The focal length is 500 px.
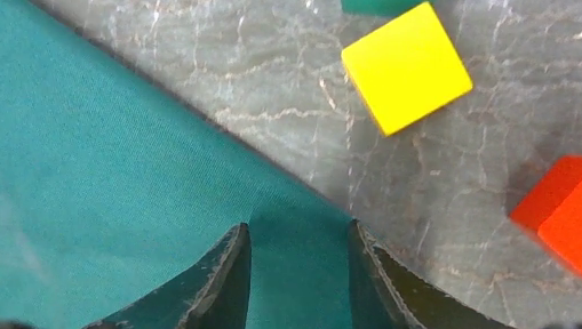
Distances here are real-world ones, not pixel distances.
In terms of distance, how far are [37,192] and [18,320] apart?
4.5 cm

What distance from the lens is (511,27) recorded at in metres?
0.145

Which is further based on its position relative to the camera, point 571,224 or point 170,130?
point 170,130

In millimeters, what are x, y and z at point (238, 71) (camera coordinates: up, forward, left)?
(29, 156, 16)

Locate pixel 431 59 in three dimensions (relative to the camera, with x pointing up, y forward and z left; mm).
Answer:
(26, 124, -35)

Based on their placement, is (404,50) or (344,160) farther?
(344,160)

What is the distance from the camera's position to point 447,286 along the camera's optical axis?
151 mm

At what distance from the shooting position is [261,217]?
0.511 ft

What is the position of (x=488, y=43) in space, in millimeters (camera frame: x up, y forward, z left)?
(36, 146, -59)

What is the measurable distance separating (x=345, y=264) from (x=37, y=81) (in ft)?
0.383

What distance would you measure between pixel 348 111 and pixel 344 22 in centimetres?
2.7

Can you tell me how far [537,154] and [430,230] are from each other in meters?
0.039

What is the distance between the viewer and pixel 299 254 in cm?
15.5

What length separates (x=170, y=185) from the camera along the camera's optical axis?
160 millimetres

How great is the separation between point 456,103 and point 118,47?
0.108 m

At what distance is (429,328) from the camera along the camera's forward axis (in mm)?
73

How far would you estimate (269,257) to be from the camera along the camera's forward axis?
15.6cm

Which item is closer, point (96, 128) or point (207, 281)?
point (207, 281)

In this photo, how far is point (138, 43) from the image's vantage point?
160mm

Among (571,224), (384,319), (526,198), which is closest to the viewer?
(384,319)

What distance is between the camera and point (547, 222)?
0.402ft

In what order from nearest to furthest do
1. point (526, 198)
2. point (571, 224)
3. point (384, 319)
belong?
point (384, 319) → point (571, 224) → point (526, 198)

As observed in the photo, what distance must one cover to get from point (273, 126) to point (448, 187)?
0.187ft
